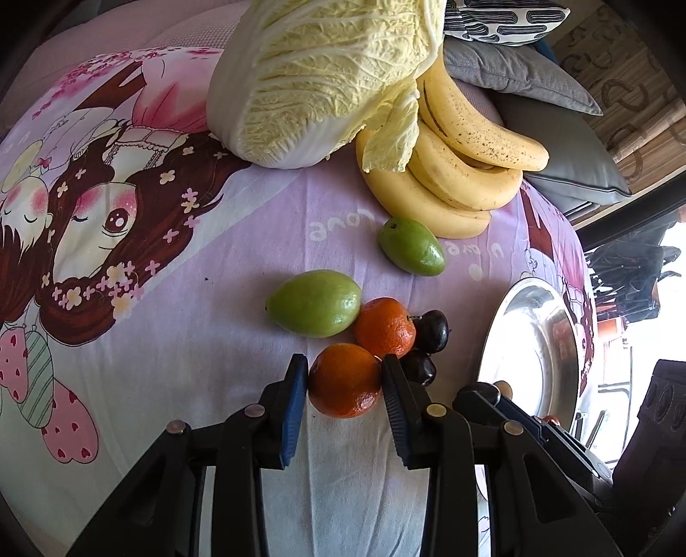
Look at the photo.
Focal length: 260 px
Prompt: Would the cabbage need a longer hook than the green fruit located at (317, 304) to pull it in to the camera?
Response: No.

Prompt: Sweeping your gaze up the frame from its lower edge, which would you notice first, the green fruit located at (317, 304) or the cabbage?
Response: The green fruit.

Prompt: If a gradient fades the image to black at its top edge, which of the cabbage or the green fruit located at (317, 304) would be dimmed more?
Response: The cabbage.

